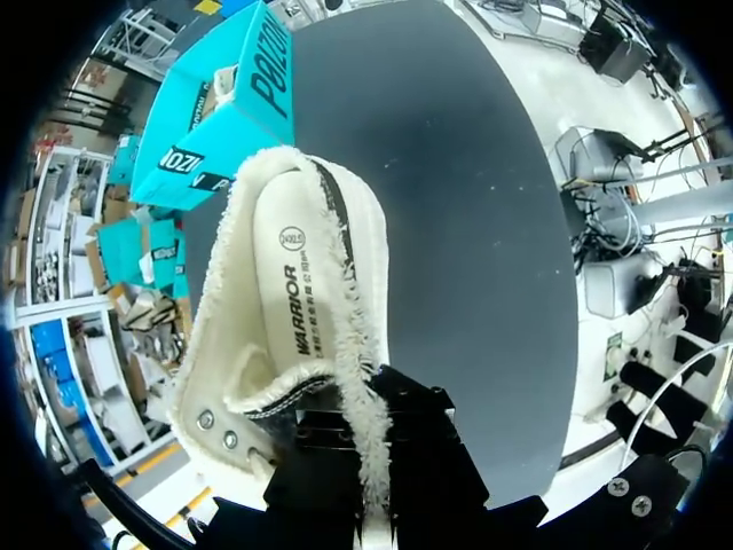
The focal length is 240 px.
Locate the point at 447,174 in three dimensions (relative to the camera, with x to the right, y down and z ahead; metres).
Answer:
(0.097, -0.140, 0.286)

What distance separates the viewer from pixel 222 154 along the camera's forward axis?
10.44 inches

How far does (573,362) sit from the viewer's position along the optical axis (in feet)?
0.850

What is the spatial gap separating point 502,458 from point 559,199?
0.422m

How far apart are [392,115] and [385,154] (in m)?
0.070

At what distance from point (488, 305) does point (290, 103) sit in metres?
0.447

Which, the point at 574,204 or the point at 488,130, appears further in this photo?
the point at 574,204

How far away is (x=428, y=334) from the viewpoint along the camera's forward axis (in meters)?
0.305

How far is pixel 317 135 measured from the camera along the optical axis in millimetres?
320

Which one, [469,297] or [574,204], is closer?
[469,297]

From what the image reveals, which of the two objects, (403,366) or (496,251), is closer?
(496,251)

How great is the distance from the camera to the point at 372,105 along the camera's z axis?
0.299 m

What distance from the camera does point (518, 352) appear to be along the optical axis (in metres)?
0.280

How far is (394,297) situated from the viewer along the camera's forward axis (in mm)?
311

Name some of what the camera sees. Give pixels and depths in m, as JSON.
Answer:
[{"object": "cream insole", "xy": [293, 315], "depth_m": 0.127}]

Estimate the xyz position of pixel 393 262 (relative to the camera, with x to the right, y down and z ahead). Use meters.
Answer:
(0.025, -0.024, 0.308)

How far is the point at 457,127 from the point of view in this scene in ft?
0.910

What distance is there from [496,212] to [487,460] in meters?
0.392
